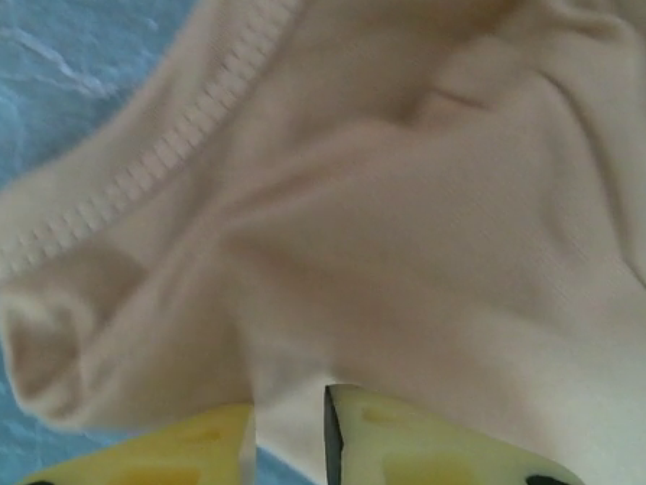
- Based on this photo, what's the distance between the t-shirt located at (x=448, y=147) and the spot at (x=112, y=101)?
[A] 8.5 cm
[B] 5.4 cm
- B
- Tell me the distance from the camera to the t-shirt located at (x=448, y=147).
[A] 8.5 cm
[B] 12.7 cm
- A
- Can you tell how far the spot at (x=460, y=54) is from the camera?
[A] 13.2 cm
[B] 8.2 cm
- B
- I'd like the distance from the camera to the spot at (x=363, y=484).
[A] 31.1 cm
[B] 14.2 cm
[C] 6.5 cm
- C
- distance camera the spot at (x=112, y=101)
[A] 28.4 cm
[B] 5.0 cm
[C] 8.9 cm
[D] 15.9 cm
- C
